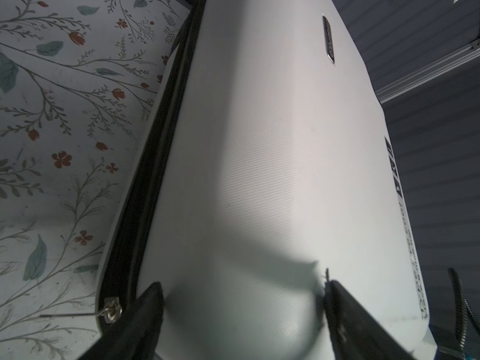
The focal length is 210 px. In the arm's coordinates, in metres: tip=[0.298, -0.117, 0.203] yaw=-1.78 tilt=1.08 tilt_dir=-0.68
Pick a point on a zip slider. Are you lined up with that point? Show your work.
Zip slider: at (105, 312)
Going straight down, the gripper lands at: (242, 295)
Gap right in the picture ≈ -0.040 m
Gap up in the picture ≈ -0.008 m
Picture right, in the arm's axes = (cos(yaw), sin(yaw)) = (cos(-1.78), sin(-1.78)) = (-0.208, -0.978)
Picture up, in the arm's axes = (-sin(yaw), cos(yaw)) = (0.978, -0.208)
Move = gap right × picture right + gap up × picture up = -0.040 × (-0.208, -0.978) + (-0.008) × (0.978, -0.208) = (0.000, 0.041) m
Target = tip + move = (0.298, -0.117) + (0.000, 0.041) = (0.298, -0.076) m
Length of the move = √(0.000² + 0.041²) = 0.041 m
Lined up (within 0.02 m)? 0.041 ≥ 0.02, so no
